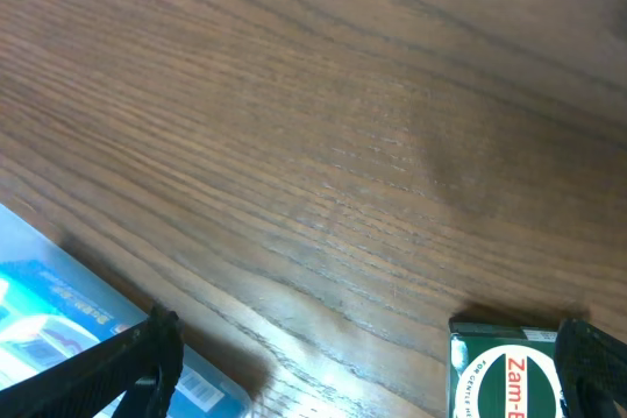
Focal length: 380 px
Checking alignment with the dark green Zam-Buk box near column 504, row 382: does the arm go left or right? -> Right.
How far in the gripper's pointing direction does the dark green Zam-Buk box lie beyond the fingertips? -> 5.8 cm.
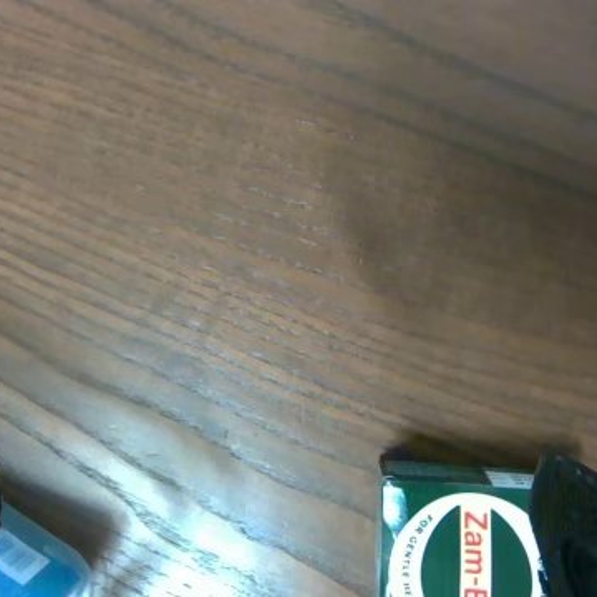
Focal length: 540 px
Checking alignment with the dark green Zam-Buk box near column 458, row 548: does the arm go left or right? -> Right.
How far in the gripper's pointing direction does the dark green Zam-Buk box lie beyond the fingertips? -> 5.8 cm.
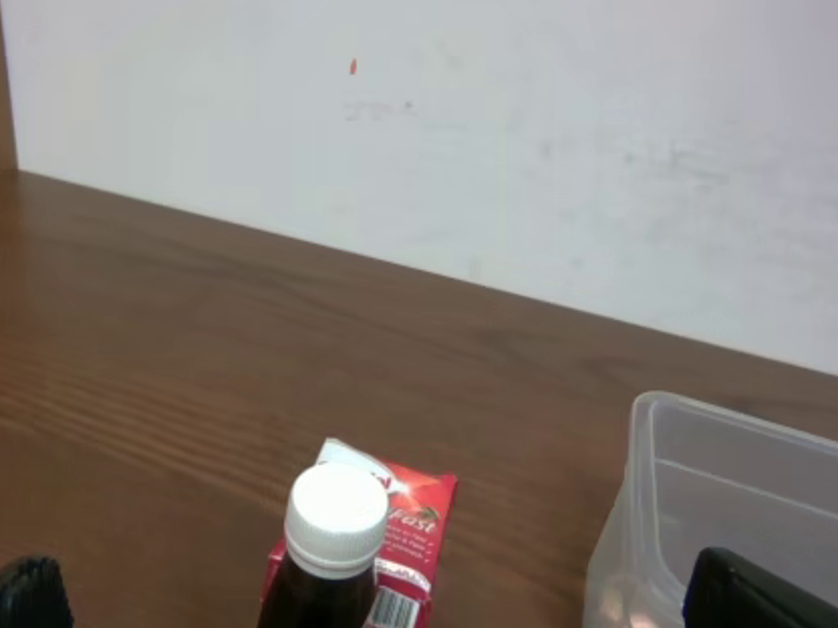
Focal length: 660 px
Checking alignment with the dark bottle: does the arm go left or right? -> Left.
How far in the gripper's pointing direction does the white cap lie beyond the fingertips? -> 7.7 cm.
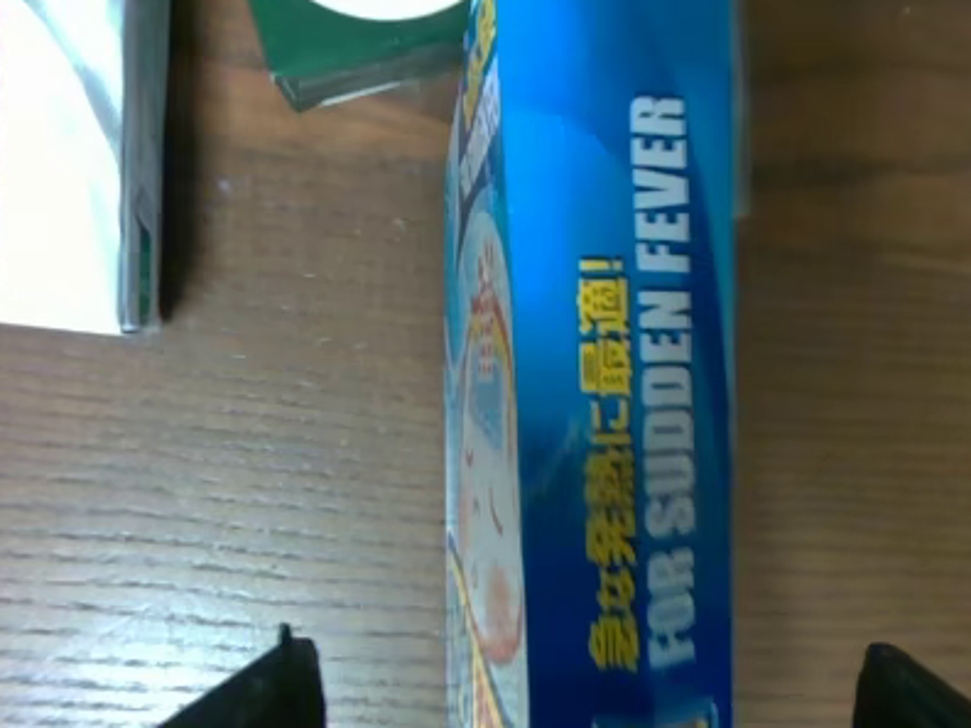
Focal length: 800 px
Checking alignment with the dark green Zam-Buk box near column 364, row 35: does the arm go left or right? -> Left.
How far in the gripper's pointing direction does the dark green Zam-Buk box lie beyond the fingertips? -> 9.4 cm.
